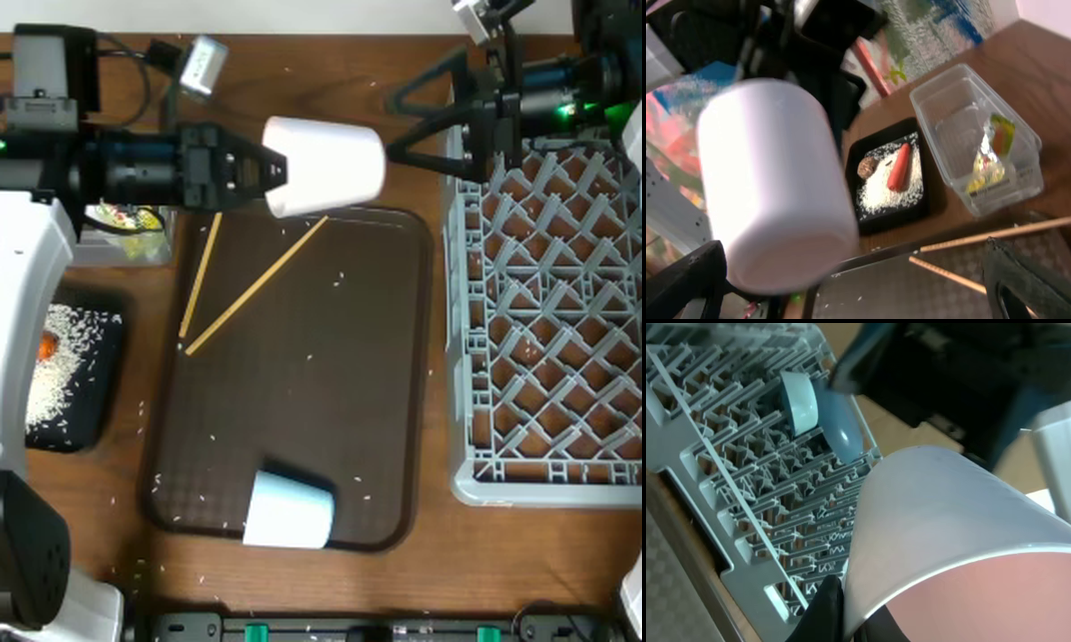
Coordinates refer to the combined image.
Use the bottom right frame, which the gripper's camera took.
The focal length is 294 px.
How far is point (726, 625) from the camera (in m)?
0.367
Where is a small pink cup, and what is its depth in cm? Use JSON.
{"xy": [962, 530], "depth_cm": 6.1}
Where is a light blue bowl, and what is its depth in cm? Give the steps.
Position in the image: (800, 400)
Endpoints: (791, 372), (809, 429)
Size in pixels = sqrt((809 - 791)^2 + (429 - 372)^2) = 60 px
True size ≈ 10.3 cm
Depth = focal length * true size / size in pixels = 294 * 10.3 / 60 = 50.5 cm
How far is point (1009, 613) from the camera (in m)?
0.103
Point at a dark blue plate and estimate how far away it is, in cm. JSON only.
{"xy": [846, 425], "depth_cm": 59.9}
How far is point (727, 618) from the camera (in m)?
0.369
